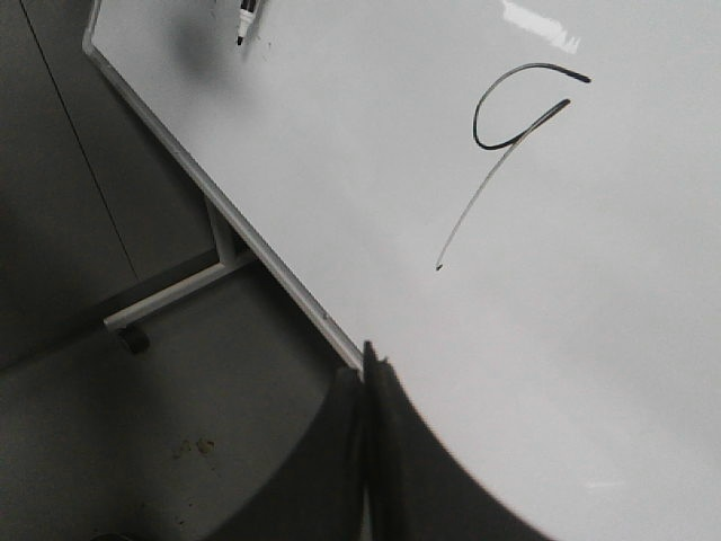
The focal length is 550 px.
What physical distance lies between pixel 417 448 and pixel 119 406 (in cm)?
127.1

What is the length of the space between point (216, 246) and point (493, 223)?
1.030m

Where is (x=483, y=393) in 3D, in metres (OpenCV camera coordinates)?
(0.088, 0.095, 0.387)

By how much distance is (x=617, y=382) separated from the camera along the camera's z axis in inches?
12.78

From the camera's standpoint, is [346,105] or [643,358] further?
[346,105]

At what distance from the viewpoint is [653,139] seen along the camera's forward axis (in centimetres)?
30.5

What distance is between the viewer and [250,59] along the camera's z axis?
54.5 centimetres

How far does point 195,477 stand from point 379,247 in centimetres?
87.0

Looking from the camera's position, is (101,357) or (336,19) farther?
(101,357)

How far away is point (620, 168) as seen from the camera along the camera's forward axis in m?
0.318

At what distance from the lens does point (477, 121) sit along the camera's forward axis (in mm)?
380

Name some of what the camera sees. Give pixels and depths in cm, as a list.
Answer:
- wheel (136, 334): 129.7 cm

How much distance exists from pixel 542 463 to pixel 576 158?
19.5cm

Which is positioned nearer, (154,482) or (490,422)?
(490,422)

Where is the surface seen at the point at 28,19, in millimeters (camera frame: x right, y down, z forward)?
(-448, -325, 763)

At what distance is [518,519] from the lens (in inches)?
2.48

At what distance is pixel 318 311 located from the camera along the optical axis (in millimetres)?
491

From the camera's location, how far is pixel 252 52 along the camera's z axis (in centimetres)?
54.2
